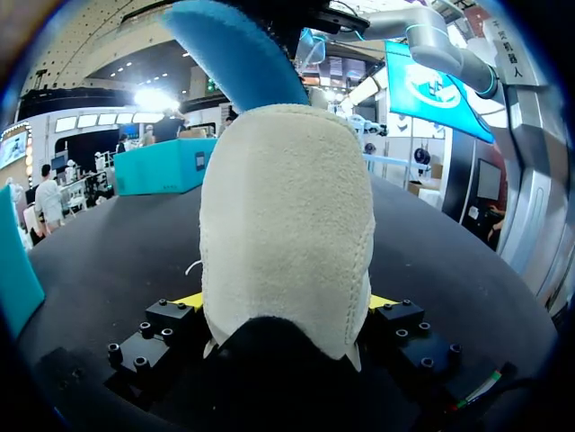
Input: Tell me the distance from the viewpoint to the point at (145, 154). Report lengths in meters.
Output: 0.391
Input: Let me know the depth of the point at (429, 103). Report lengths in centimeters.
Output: 90.6
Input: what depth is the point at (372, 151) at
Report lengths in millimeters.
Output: 4179
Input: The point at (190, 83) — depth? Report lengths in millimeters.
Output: 4426
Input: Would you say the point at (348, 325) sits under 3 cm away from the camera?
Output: no
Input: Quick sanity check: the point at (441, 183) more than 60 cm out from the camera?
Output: yes
